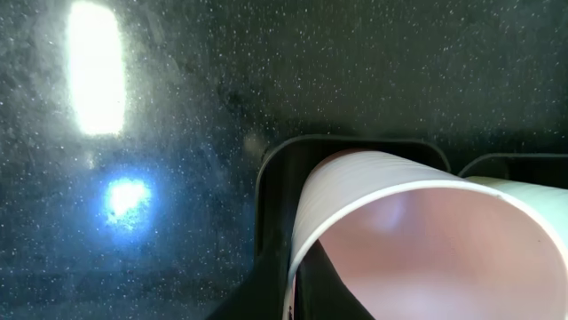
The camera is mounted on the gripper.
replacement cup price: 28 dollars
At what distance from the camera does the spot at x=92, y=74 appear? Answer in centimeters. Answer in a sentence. I'd estimate 13.5 cm.
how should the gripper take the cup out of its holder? pinch the wall gently at the rim and lift it out slowly so it doesn't catch on the holder.
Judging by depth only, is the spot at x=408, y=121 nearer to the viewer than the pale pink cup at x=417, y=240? No.
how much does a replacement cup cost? 28 dollars
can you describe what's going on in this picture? a dark gripper is at a pale pink cup that sits in a black holder on a dark, speckled surface. a pale greenish item is partly visible in a second black holder at the right edge. bright light reflections show on the surface at the left.
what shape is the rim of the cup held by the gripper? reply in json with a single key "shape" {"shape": "round"}
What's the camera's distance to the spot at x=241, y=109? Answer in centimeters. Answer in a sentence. That's 15.3 cm.
